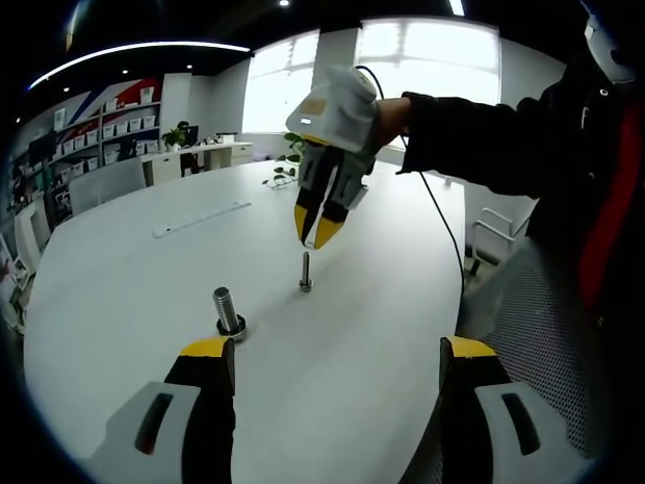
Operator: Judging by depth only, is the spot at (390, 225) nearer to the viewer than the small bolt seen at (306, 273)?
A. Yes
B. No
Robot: B
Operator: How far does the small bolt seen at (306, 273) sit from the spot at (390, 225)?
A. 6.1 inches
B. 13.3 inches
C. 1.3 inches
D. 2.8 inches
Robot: B
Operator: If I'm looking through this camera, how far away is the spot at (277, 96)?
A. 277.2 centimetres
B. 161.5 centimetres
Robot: A
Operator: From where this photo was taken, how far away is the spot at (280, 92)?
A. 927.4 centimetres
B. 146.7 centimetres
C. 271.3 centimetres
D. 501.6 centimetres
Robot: C
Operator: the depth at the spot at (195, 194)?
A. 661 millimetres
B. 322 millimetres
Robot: A
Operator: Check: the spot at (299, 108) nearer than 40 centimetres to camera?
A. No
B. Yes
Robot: B
